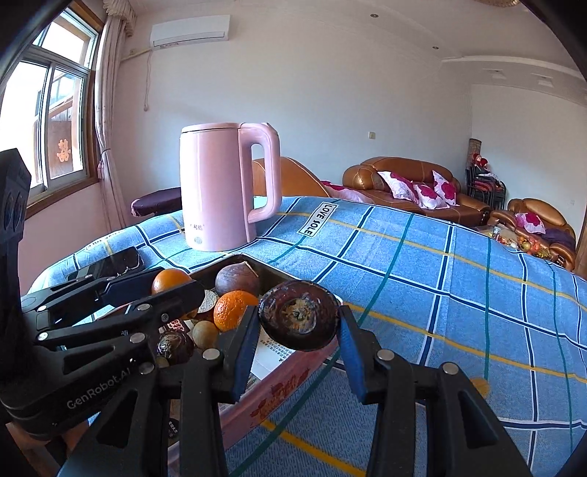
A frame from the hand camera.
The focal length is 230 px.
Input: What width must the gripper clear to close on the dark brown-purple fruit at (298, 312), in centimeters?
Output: 3.9
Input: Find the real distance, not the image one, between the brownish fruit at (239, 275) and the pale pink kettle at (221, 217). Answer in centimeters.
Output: 16.5
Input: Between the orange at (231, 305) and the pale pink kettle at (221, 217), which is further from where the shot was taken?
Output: pale pink kettle
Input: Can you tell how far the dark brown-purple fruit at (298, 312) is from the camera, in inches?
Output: 4.2
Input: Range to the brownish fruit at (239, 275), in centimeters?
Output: 22.1
